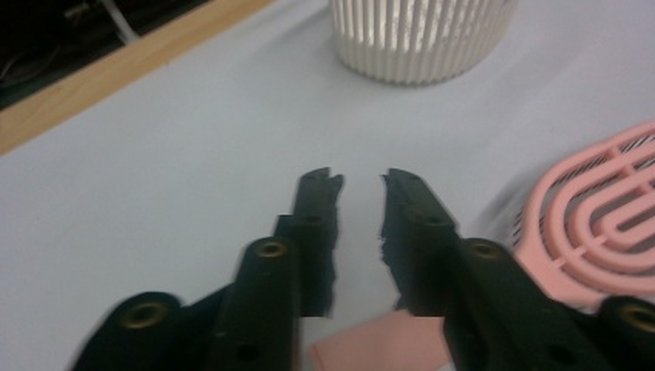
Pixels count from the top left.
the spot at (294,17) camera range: 0.309 m
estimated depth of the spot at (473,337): 0.063 m
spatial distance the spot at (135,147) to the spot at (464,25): 0.233 m
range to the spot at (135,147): 0.237 m
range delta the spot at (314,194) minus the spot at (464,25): -0.108 m
